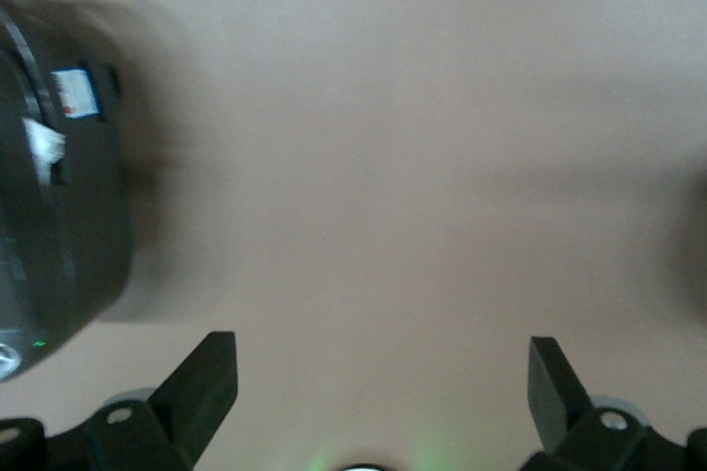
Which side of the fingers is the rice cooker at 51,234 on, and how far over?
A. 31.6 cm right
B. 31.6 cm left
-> B
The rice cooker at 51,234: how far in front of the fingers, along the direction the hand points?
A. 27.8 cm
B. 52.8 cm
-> A
